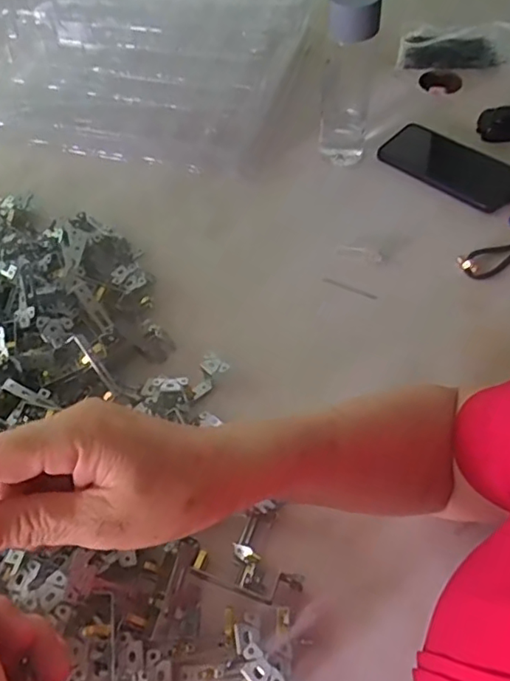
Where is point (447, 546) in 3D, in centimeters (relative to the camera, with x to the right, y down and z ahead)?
(15.1, 16.1, 45.1)

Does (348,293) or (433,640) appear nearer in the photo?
(433,640)

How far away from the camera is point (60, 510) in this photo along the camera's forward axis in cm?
26.0

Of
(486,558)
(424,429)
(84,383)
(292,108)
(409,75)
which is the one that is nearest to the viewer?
(486,558)

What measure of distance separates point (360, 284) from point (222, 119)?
0.28 m

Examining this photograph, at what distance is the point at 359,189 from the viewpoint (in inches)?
28.46

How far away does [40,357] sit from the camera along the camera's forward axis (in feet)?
1.73

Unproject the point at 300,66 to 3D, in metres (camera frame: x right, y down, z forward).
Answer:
(0.071, -0.425, 0.864)

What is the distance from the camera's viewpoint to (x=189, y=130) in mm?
710

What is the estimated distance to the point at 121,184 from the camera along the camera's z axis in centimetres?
71.9

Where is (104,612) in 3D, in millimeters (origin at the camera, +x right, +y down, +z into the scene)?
(-114, 204, 426)

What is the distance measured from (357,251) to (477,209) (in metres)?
0.16

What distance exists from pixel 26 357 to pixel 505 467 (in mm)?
415

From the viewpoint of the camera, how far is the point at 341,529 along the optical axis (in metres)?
0.47

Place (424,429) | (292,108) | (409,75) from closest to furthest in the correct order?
(424,429) < (292,108) < (409,75)

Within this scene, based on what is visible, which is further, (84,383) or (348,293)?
(348,293)

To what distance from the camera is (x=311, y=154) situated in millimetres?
733

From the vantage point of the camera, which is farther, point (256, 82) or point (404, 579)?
point (256, 82)

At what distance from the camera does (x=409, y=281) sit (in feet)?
2.04

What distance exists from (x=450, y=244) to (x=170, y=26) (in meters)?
0.39

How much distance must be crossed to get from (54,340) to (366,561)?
1.105ft

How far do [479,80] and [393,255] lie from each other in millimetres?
385

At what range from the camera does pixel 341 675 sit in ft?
1.38
